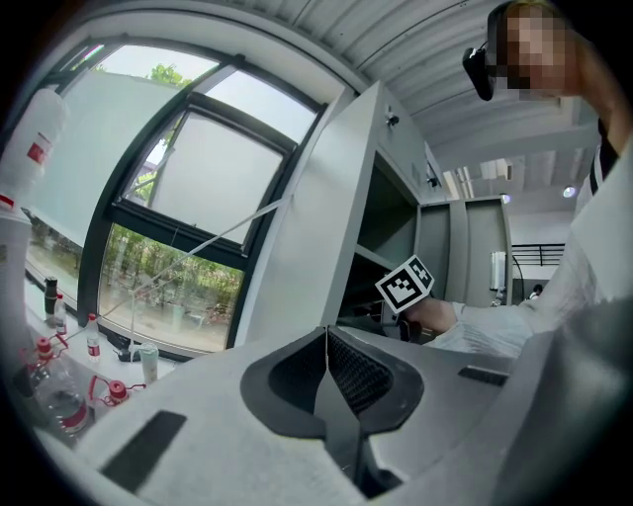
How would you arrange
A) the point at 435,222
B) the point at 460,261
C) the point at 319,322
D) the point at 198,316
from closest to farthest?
the point at 319,322, the point at 460,261, the point at 435,222, the point at 198,316

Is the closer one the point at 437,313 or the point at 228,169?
the point at 437,313

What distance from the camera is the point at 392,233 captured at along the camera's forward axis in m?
0.50

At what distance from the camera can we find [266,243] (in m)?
0.76

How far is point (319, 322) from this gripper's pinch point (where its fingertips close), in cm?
10.6

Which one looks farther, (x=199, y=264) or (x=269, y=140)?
(x=269, y=140)

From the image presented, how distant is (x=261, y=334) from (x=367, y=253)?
0.36m

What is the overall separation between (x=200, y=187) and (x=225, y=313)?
747 mm

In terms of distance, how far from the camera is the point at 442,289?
307mm

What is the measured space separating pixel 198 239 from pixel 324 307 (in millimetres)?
751

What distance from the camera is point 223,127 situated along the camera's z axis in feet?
2.34

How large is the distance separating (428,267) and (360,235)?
1.043 ft

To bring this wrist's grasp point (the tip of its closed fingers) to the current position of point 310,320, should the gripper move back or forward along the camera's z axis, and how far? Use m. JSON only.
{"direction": "forward", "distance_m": 0.114}

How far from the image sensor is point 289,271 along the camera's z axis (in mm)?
360

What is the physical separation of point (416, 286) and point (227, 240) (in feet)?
2.75

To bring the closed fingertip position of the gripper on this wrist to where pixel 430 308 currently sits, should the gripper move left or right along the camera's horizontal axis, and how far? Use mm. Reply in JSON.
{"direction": "right", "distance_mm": 183}

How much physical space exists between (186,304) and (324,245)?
910 mm

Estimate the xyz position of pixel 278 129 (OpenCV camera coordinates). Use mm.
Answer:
(-306, -896, 880)

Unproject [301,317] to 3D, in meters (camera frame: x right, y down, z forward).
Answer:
(-0.034, 0.112, 0.247)

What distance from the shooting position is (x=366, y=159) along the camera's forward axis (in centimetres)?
26.6

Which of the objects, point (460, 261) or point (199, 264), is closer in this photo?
point (460, 261)

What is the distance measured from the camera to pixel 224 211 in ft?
2.45

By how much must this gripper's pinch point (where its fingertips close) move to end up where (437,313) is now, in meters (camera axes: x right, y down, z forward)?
(0.192, 0.050, 0.098)

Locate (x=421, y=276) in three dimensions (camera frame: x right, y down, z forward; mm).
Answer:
(162, 36, 213)

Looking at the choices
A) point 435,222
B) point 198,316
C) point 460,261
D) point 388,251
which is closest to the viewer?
point 460,261

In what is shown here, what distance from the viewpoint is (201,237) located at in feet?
2.08

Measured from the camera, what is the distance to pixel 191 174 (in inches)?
25.34
